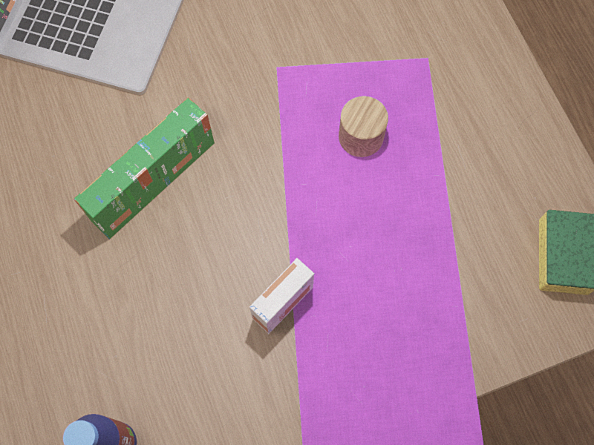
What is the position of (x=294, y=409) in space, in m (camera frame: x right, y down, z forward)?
(-0.003, 0.215, 0.872)

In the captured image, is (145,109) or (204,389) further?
(145,109)

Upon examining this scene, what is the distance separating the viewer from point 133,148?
34.93 inches

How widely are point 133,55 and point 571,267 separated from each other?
619mm

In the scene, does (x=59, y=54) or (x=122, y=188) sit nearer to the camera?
(x=122, y=188)

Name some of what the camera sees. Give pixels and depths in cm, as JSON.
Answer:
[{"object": "box", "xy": [282, 296], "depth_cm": 84.4}]

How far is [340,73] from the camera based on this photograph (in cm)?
101.1

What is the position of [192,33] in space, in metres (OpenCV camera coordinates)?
(-0.142, -0.258, 1.033)

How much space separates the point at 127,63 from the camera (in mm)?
1004

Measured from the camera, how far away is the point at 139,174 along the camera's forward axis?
2.876 ft

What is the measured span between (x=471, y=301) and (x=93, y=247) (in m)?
0.47

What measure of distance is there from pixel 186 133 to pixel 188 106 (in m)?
0.04

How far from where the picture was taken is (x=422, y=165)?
3.175 feet

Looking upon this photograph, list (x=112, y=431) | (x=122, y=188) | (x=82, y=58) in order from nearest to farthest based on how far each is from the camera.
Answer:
(x=112, y=431) < (x=122, y=188) < (x=82, y=58)

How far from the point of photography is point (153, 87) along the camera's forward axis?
1.01 m

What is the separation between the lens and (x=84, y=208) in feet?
2.83

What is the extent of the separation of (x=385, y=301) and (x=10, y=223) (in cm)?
47.6

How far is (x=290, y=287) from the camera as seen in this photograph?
84.8cm
